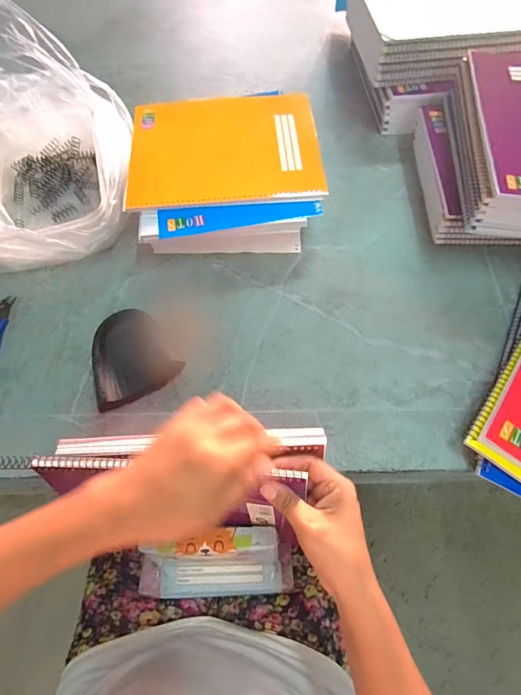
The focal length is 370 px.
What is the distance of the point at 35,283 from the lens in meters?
0.48

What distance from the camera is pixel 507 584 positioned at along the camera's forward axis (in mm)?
1047

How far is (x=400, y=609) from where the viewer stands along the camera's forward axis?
42.76 inches

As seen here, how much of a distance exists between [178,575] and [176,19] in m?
1.05

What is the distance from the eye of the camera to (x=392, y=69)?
1.727ft

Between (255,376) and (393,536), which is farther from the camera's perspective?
(393,536)

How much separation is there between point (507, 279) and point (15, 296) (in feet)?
2.08

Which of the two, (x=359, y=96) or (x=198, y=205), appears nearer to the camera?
(x=198, y=205)

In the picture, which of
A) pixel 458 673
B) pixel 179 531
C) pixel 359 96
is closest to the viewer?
pixel 179 531

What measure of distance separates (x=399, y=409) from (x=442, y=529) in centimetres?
91.6

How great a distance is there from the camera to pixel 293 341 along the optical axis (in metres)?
0.44

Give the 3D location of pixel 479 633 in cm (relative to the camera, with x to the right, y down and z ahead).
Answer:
(60.3, 78.6, 100.8)

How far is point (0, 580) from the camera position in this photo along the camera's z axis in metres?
0.23

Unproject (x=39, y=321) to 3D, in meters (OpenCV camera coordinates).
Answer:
(-0.278, -0.033, 0.463)

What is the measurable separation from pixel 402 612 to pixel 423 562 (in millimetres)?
155

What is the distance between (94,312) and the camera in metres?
0.46

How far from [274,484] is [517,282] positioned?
0.40 meters

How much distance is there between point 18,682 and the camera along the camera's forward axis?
103.3cm

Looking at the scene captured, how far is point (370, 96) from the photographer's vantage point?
2.120 feet

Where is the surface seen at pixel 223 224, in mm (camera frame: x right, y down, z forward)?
(-45, -150, 450)

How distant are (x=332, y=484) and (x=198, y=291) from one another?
0.28 metres

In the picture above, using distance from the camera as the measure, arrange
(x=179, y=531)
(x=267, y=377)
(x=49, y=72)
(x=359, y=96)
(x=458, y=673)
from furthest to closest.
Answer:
1. (x=458, y=673)
2. (x=359, y=96)
3. (x=49, y=72)
4. (x=267, y=377)
5. (x=179, y=531)

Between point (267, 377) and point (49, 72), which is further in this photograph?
point (49, 72)
